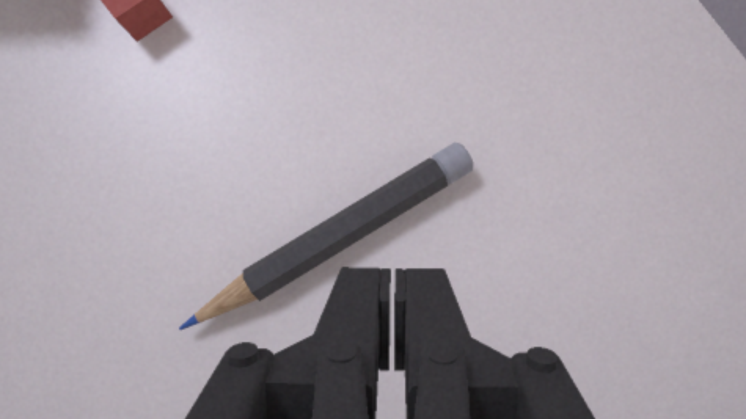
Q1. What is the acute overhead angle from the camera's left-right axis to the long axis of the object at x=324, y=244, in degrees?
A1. 32 deg

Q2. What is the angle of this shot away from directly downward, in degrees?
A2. 10 deg

